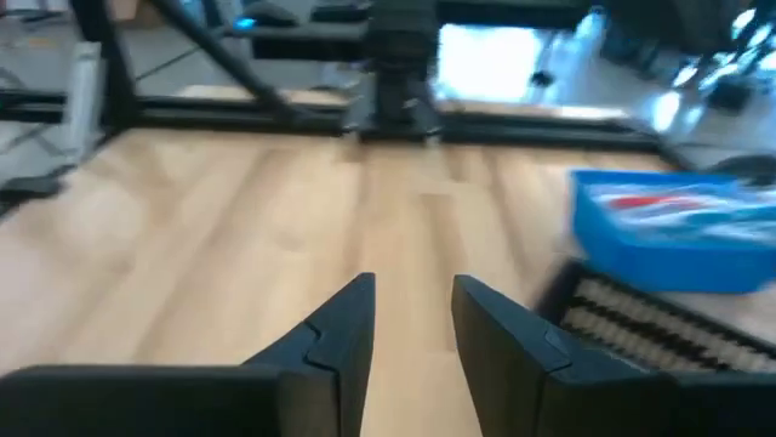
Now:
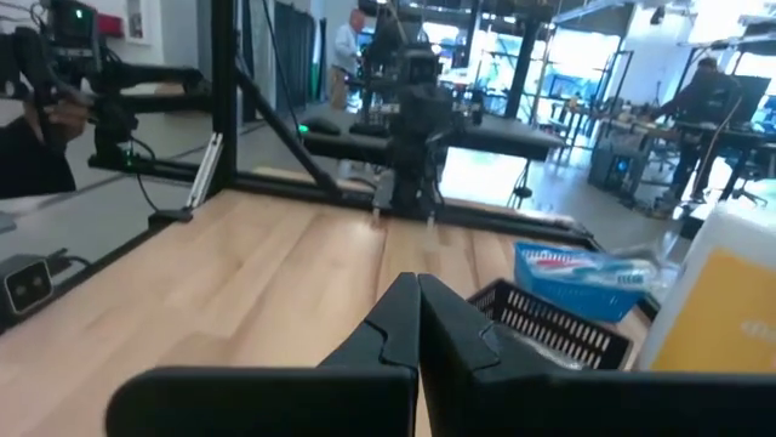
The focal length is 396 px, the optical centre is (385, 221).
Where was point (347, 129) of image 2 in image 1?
[307, 16]
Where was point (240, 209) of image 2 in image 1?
[148, 159]
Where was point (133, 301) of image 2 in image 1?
out of view
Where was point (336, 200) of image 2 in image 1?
[291, 127]
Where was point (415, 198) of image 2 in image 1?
[404, 109]
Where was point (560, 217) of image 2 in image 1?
[611, 112]
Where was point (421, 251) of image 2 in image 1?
[422, 195]
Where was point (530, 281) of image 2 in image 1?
[611, 244]
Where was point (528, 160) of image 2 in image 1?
[551, 32]
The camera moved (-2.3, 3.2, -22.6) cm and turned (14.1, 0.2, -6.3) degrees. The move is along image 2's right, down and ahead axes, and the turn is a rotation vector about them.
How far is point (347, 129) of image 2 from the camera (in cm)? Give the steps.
Same point in image 1: (307, 16)
Lens distortion: small
With the camera's turn undone = (307, 16) rotated by (-14.1, -0.2, 6.3) degrees = (328, 121)
Parallax in x = 328 - 347 = -19 px
Pixels from centre = 328 - 385 = -57 px
Depth = (focal length * move right - pixels from centre * move ahead) / parallax = (396 * (-2.3) - (-57) * (-22.6)) / (-19) = (-910.8 - 1288.2) / (-19) = -2199 / (-19) = 115.7 cm
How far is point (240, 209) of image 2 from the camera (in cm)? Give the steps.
Same point in image 1: (148, 159)
Lens distortion: small
With the camera's turn undone = (148, 159) rotated by (-14.1, -0.2, 6.3) degrees = (153, 231)
Parallax in x = 153 - 240 = -87 px
Pixels from centre = 153 - 385 = -232 px
Depth = (focal length * move right - pixels from centre * move ahead) / parallax = (396 * (-2.3) - (-232) * (-22.6)) / (-87) = (-910.8 - 5243.2) / (-87) = -6154 / (-87) = 70.7 cm
